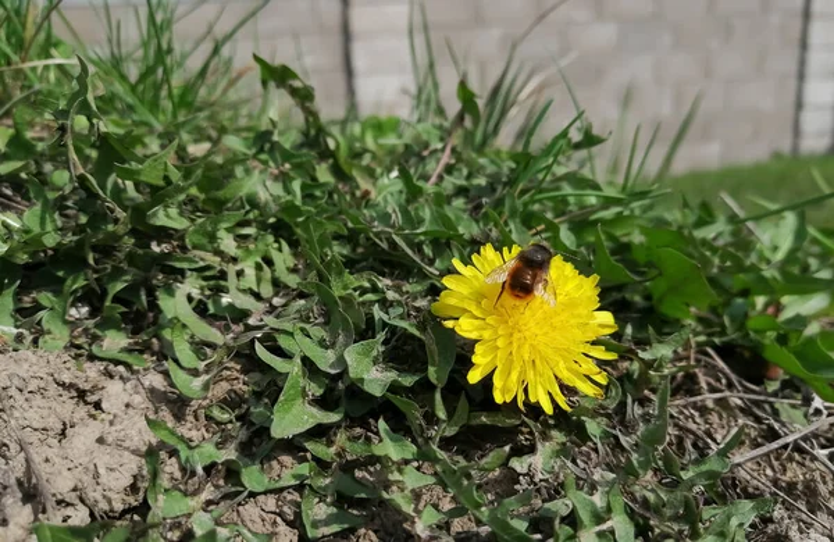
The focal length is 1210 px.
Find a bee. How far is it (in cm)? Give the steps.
Pixel: (526, 274)
Opposite edges: (487, 282), (552, 257)
Size in the image = √((552 - 487)² + (282 - 257)²) = 70 px
True size ≈ 1.6 cm
Depth = focal length × true size / size in the image = 1210 × 1.6 / 70 = 27.7 cm
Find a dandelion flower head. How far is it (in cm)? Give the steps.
Pixel: (528, 331)
Opposite edges: (444, 282), (606, 375)
Size in the image = √((606 - 444)² + (375 - 282)²) = 187 px
True size ≈ 4.4 cm
Depth = focal length × true size / size in the image = 1210 × 4.4 / 187 = 28.5 cm
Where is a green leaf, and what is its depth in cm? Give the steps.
Pixel: (298, 409)
Opposite edges: (296, 434), (299, 363)
Size in the image = √((299 - 296)² + (434 - 363)²) = 71 px
True size ≈ 1.6 cm
Depth = focal length × true size / size in the image = 1210 × 1.6 / 71 = 27.3 cm
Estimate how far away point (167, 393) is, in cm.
29.3
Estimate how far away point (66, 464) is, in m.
0.27
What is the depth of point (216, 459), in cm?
27.5
